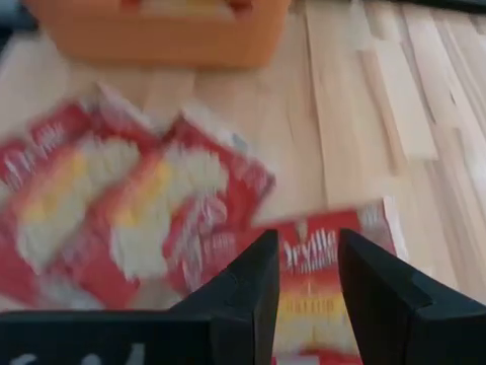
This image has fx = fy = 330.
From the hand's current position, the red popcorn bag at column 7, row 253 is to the left.
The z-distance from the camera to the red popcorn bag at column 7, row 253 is 9 in.
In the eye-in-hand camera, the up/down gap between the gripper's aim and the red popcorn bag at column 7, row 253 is 3 in down.
